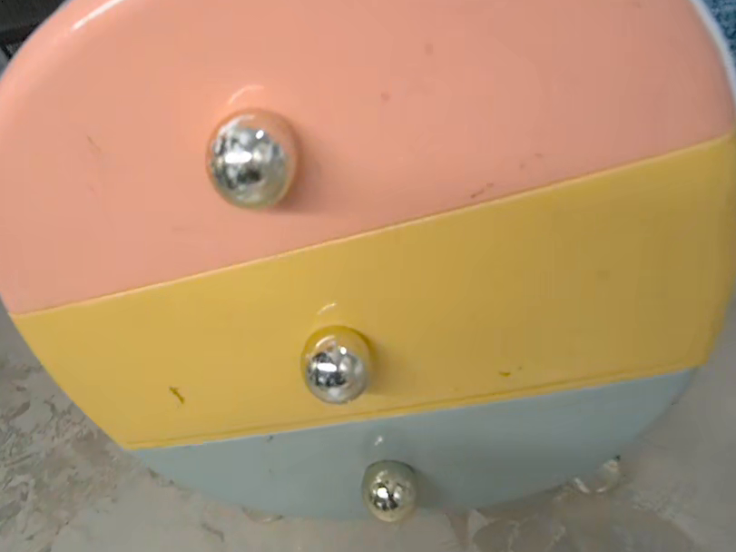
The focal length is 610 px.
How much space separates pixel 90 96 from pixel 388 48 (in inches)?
2.32

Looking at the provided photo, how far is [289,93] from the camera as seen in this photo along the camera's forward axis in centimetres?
11.3

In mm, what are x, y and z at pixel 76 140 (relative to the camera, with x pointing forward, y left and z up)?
(121, 62, 27)

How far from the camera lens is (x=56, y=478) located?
1.221ft

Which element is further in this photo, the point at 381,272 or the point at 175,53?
the point at 381,272

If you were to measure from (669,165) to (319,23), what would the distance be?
6.9 cm

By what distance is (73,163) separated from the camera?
0.125 meters

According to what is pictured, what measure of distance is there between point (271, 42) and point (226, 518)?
10.91 inches

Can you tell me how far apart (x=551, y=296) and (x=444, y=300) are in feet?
0.072

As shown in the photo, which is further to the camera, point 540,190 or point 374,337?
point 374,337

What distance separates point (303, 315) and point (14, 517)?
1.089 ft

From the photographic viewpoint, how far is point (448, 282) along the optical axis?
0.449 ft

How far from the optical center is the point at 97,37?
109 mm

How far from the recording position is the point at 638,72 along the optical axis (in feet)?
0.381

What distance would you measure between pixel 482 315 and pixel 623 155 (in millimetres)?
41

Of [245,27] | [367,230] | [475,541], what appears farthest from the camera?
[475,541]

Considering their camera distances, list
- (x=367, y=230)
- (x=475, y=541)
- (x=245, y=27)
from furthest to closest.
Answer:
(x=475, y=541), (x=367, y=230), (x=245, y=27)

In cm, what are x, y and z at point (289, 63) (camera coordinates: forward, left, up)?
(11.0, 1.5, 3.6)

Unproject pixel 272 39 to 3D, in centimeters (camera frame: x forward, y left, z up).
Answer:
(10.8, 1.7, 3.9)

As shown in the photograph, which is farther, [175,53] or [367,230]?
[367,230]

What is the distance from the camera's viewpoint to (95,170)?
0.125 meters

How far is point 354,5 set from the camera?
106mm

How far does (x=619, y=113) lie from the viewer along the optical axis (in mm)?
119
